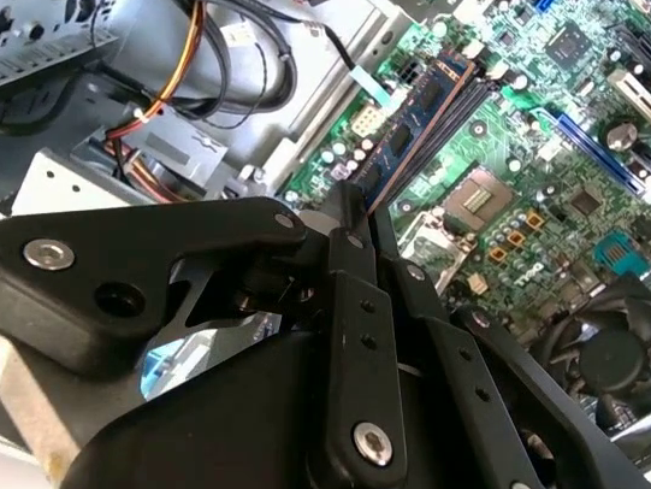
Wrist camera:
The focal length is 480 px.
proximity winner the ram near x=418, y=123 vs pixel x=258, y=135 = the ram near x=418, y=123
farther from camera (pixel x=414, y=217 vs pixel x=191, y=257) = pixel x=414, y=217
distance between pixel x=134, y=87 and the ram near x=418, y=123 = 19 centimetres
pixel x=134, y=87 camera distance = 27 centimetres
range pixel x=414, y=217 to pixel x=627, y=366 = 17 centimetres
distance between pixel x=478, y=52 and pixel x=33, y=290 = 27 centimetres
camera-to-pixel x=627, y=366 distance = 29 centimetres
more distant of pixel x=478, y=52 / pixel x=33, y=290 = pixel x=478, y=52
